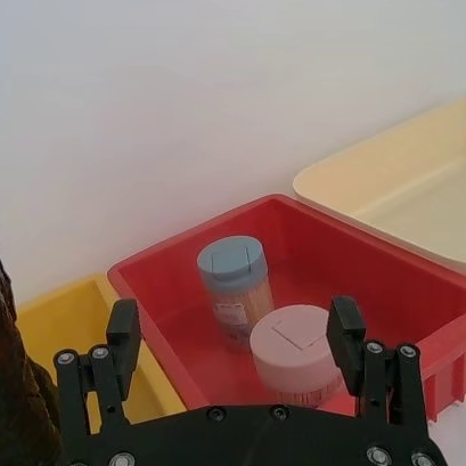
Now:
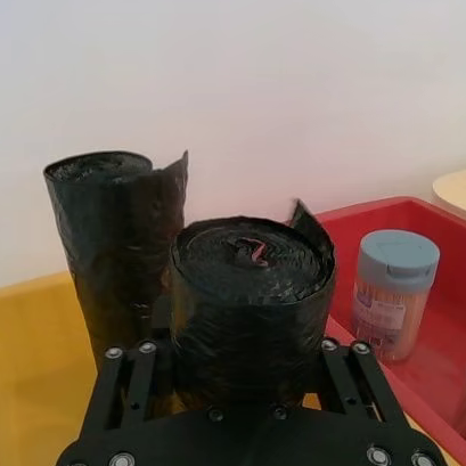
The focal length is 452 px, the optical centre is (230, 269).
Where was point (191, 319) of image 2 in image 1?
on the gripper
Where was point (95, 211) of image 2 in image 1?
out of view
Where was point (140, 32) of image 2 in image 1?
out of view
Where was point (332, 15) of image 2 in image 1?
[160, 52]
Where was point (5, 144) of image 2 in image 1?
out of view
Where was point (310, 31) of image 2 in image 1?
[144, 71]
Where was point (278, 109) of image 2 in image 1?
[137, 145]
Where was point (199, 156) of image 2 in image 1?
[75, 202]
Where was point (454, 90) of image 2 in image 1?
[311, 83]
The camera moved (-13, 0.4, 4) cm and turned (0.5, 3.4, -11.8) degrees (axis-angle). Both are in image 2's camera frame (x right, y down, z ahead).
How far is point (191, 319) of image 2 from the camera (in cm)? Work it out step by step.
In image 1: it moves with the camera, so can't triangulate
Depth ≈ 12.1 cm
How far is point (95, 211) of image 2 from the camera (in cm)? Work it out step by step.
In image 1: out of view, so can't triangulate
Depth ≈ 18.7 cm
